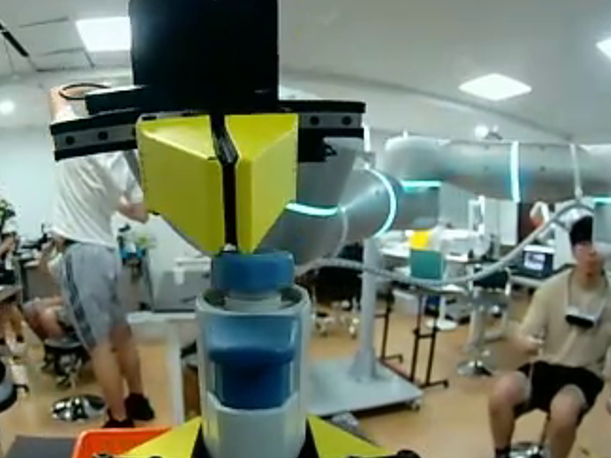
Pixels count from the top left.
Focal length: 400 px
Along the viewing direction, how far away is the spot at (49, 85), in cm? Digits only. 313.6
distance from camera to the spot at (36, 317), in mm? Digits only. 2139
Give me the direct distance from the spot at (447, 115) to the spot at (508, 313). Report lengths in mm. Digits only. 2677
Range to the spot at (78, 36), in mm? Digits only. 2526
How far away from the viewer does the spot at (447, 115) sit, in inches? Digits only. 200.0
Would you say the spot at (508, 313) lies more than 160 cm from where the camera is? Yes
